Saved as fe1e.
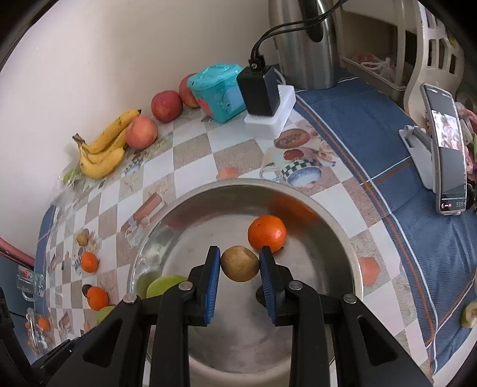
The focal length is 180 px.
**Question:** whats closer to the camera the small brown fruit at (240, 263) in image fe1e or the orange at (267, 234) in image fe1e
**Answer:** the small brown fruit

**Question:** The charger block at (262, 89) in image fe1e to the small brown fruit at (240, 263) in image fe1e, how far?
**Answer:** 19.3cm

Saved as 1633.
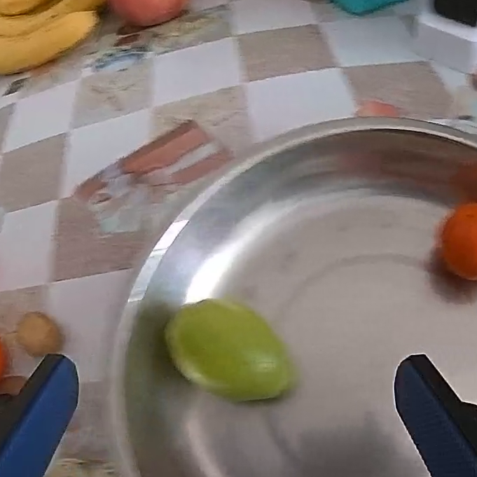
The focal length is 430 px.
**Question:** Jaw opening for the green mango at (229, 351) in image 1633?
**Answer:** 3.7cm

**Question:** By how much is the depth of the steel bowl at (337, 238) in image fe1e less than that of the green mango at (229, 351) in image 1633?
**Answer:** 3.0cm

